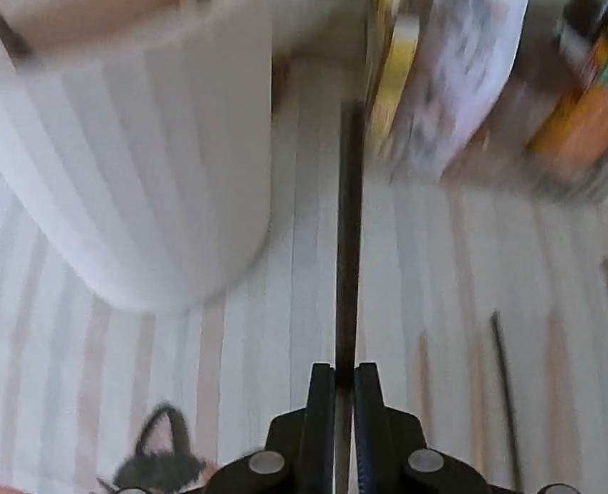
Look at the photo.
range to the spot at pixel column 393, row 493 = 7 cm
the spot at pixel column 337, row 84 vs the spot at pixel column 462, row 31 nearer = the spot at pixel column 462, row 31
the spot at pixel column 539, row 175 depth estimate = 34 cm
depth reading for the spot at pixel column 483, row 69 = 24 cm
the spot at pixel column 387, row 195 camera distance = 34 cm
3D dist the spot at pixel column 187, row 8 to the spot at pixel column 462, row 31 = 19 cm
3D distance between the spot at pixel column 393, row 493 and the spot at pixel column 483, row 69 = 25 cm
